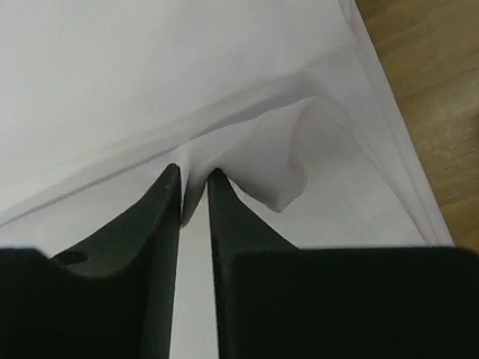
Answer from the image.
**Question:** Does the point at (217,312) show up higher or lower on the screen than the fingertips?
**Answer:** In the photo, the point at (217,312) appears lower than the fingertips.

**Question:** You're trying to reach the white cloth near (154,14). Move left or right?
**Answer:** Pretty sure it's left.

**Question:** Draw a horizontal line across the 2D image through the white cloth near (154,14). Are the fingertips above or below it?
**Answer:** The fingertips appear below the white cloth near (154,14) in the 2D image.

